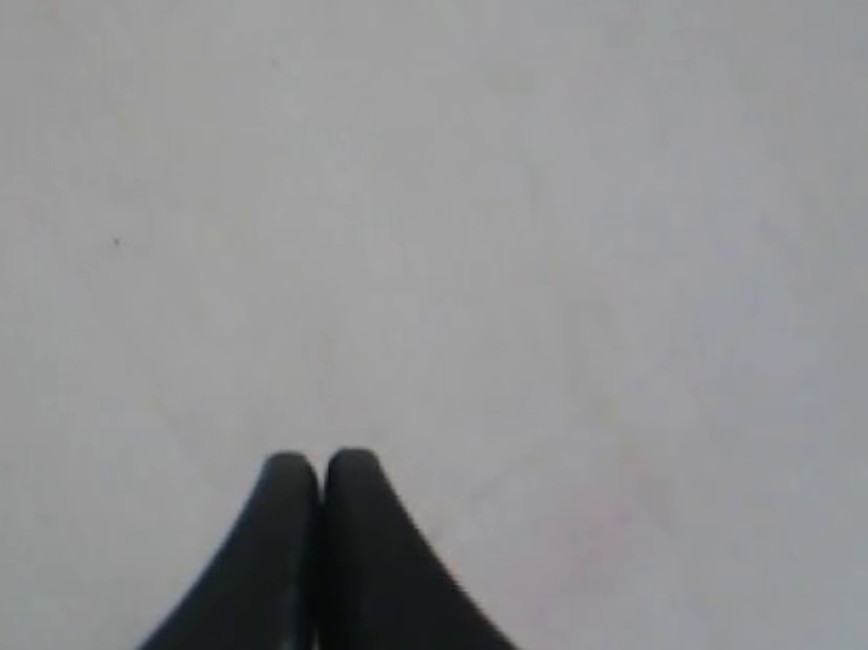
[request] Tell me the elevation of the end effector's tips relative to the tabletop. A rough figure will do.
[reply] The drop is 13 cm.
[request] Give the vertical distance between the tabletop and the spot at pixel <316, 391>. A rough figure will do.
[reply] Its height is 0 cm.
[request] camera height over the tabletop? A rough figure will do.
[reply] It's 24 cm up.
